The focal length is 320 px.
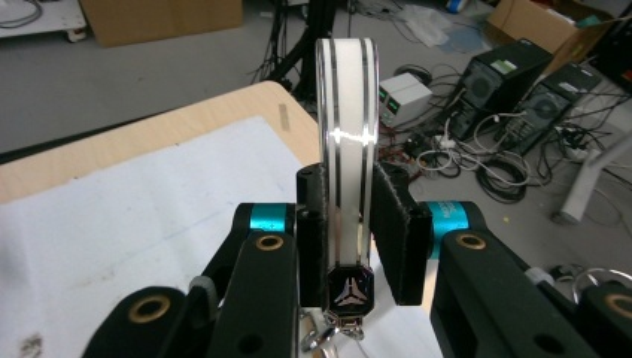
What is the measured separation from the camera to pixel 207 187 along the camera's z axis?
1.374ft

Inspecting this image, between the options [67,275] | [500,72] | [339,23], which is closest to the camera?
[67,275]

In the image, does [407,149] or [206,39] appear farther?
[206,39]

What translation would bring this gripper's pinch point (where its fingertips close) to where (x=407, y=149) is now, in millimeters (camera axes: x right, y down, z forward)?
(388, -136, 1268)

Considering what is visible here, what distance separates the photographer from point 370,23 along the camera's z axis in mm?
2058

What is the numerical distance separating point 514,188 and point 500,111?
34.2 cm

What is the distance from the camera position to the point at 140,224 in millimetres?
376

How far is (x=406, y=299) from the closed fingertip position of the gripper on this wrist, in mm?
41

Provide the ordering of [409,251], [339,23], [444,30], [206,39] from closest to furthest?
1. [409,251]
2. [206,39]
3. [339,23]
4. [444,30]

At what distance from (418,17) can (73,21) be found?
2.01 metres

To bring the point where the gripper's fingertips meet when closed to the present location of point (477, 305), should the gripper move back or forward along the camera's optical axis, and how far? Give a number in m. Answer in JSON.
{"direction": "back", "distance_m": 0.059}

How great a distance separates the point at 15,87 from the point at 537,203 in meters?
2.21

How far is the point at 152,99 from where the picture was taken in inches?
56.22

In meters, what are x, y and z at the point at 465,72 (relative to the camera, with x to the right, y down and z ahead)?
(0.621, -0.442, 1.323)

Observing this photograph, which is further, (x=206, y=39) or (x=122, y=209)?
(x=206, y=39)

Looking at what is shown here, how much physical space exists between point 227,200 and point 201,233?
53mm

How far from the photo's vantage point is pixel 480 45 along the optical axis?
2061mm

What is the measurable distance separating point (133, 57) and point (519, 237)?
6.178 ft

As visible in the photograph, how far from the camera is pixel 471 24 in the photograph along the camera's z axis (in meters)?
2.23

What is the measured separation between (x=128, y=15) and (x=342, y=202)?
1.90 m

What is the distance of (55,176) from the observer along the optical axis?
0.42m

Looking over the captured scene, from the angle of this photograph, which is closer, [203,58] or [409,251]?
[409,251]

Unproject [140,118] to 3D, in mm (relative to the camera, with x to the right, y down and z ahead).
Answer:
(-735, -259, 1361)

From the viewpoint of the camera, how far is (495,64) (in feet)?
4.06

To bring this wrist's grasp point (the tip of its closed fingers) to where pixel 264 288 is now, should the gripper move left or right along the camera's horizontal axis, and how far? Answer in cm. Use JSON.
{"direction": "left", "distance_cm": 1.8}

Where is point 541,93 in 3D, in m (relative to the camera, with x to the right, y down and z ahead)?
(0.882, -0.336, 1.246)

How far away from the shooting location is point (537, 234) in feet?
3.92
